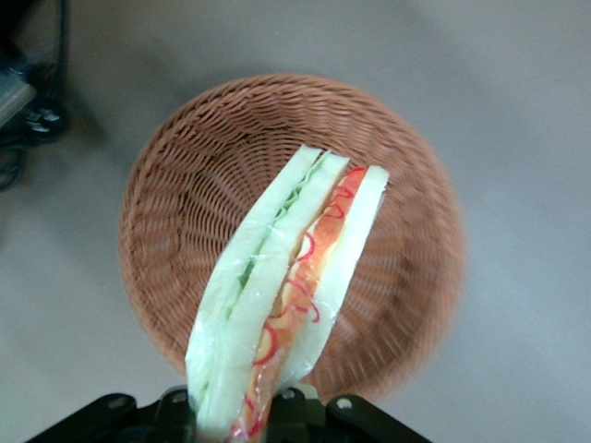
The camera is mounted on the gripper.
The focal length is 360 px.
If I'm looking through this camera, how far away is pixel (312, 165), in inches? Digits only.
5.9
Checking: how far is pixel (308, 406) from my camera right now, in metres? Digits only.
0.110
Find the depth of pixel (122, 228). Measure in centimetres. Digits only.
32.2
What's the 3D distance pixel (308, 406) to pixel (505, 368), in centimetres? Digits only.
30.6
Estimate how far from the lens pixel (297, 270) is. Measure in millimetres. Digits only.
122
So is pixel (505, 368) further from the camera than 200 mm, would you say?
Yes.
